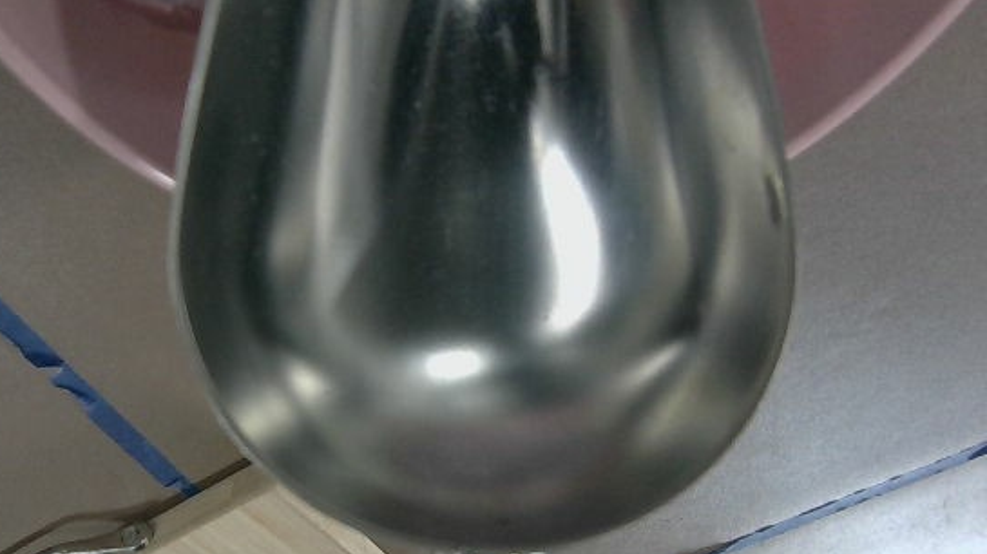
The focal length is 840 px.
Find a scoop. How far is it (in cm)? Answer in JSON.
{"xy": [486, 250], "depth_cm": 9.8}
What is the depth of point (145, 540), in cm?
34.1
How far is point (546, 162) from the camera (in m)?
0.097
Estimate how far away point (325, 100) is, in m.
0.097
